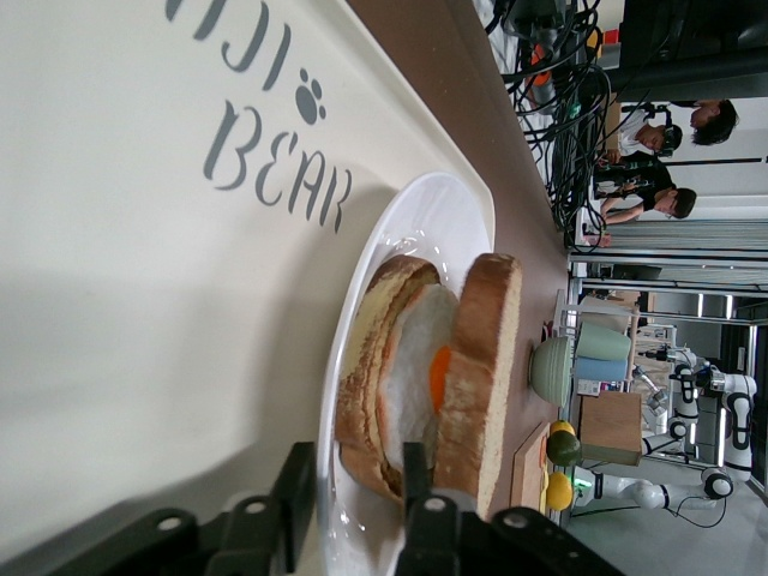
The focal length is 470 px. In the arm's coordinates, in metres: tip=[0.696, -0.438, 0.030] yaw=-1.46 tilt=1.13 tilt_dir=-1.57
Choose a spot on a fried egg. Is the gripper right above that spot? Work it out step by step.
Fried egg: at (414, 371)
Where the gripper would land: (358, 469)
Gap right in the picture ≈ 0.048 m
Gap up in the picture ≈ 0.021 m
Picture right, in the arm's axes = (cos(yaw), sin(yaw)) = (cos(-1.46), sin(-1.46)) = (0.111, -0.994)
Picture up, in the arm's axes = (-sin(yaw), cos(yaw)) = (0.994, 0.111)
Move = gap right × picture right + gap up × picture up = 0.048 × (0.111, -0.994) + 0.021 × (0.994, 0.111) = (0.026, -0.045) m
Goal = tip + move = (0.696, -0.438) + (0.026, -0.045) = (0.722, -0.483) m
Distance to move = √(0.026² + (-0.045)²) = 0.052 m
Lined up (within 0.02 m)? 0.052 ≥ 0.02, so no
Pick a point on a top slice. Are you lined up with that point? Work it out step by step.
Top slice: at (483, 361)
Where the gripper would land: (358, 469)
Gap right in the picture ≈ 0.038 m
Gap up in the picture ≈ 0.032 m
Picture right, in the arm's axes = (cos(yaw), sin(yaw)) = (cos(-1.46), sin(-1.46)) = (0.111, -0.994)
Picture up, in the arm's axes = (-sin(yaw), cos(yaw)) = (0.994, 0.111)
Move = gap right × picture right + gap up × picture up = 0.038 × (0.111, -0.994) + 0.032 × (0.994, 0.111) = (0.036, -0.034) m
Goal = tip + move = (0.696, -0.438) + (0.036, -0.034) = (0.732, -0.472) m
Distance to move = √(0.036² + (-0.034)²) = 0.050 m
Lined up (within 0.02 m)? 0.050 ≥ 0.02, so no
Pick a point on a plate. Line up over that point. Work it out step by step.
Plate: at (419, 216)
Where the gripper would land: (358, 469)
Gap right in the picture ≈ 0.079 m
Gap up in the picture ≈ 0.086 m
Picture right, in the arm's axes = (cos(yaw), sin(yaw)) = (cos(-1.46), sin(-1.46)) = (0.111, -0.994)
Picture up, in the arm's axes = (-sin(yaw), cos(yaw)) = (0.994, 0.111)
Move = gap right × picture right + gap up × picture up = 0.079 × (0.111, -0.994) + 0.086 × (0.994, 0.111) = (0.094, -0.069) m
Goal = tip + move = (0.696, -0.438) + (0.094, -0.069) = (0.790, -0.507) m
Distance to move = √(0.094² + (-0.069)²) = 0.117 m
Lined up to begin with (within 0.02 m)? 0.117 ≥ 0.02, so no
